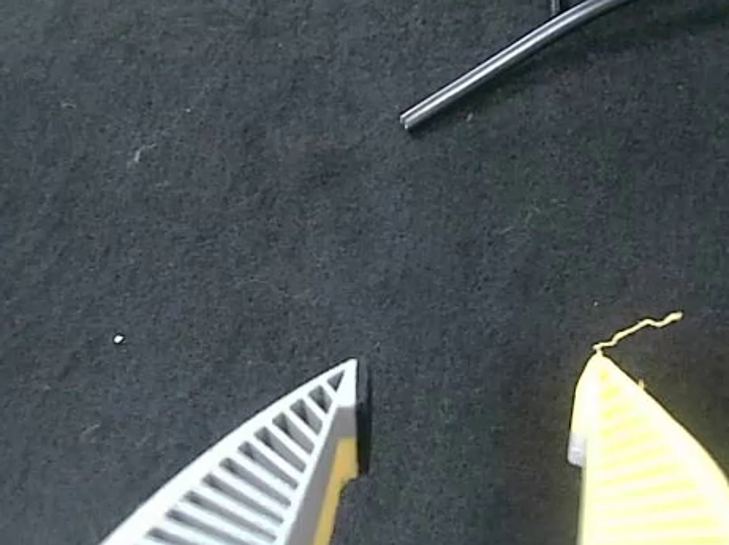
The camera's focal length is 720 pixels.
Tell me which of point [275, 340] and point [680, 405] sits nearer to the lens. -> point [680, 405]
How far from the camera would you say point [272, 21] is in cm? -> 19.4 centimetres
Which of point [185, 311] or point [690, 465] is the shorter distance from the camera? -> point [690, 465]
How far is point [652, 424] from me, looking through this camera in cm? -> 10.7 centimetres
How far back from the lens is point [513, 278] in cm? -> 15.7 centimetres
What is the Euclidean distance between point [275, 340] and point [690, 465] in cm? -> 9.7 centimetres
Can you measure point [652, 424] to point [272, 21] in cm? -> 14.2 centimetres
